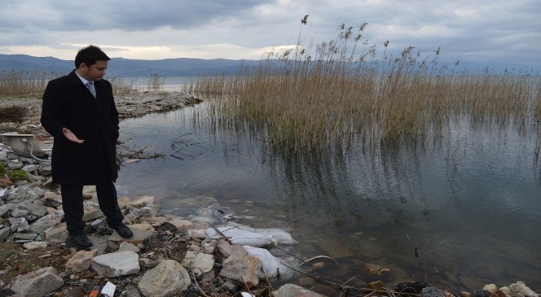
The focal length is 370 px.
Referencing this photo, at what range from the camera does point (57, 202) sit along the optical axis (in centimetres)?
392

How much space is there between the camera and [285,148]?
7129 millimetres

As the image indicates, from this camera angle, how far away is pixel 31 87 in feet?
56.6

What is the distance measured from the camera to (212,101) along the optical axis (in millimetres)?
12625

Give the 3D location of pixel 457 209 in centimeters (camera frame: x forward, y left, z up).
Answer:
(439, -221, -72)

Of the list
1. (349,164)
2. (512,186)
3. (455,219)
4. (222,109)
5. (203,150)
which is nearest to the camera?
(455,219)

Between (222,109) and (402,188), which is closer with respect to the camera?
(402,188)

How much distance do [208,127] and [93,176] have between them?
8.01 m

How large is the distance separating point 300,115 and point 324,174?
121 centimetres

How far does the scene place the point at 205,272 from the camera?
2.58 m

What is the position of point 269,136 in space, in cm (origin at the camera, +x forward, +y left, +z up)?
(796, 3, 26)

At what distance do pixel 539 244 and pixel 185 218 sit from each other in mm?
3531

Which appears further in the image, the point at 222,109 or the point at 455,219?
the point at 222,109

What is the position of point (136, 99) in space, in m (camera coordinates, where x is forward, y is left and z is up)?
(17.03, 6.14, 2.24)

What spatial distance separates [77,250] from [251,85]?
7585mm

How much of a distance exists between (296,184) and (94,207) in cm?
284

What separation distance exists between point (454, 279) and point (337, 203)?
6.39 ft

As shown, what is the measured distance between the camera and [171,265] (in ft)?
7.82

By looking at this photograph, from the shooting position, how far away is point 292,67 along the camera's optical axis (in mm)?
6746

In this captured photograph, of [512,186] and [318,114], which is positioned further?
[318,114]

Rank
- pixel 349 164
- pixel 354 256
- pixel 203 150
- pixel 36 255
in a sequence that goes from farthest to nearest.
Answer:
pixel 203 150, pixel 349 164, pixel 354 256, pixel 36 255

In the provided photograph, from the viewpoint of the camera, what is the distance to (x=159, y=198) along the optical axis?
4.86 meters

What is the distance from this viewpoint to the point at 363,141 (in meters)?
7.36
